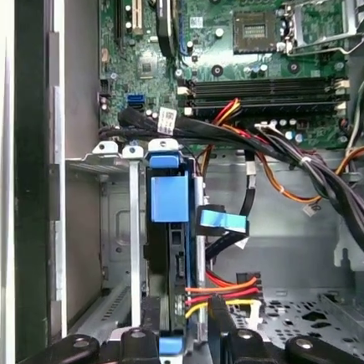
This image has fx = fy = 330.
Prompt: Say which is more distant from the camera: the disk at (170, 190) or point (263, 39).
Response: point (263, 39)

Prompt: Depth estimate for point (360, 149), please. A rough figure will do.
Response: roughly 30 cm

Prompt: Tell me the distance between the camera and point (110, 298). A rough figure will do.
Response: roughly 29 cm

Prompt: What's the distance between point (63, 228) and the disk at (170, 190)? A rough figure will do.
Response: roughly 6 cm

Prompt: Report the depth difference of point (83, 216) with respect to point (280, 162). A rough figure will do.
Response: roughly -5 cm

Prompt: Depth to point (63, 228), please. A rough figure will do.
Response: roughly 18 cm

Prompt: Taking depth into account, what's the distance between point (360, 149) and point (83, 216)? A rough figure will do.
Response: roughly 25 cm

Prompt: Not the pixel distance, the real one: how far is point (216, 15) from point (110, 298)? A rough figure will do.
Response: roughly 29 cm

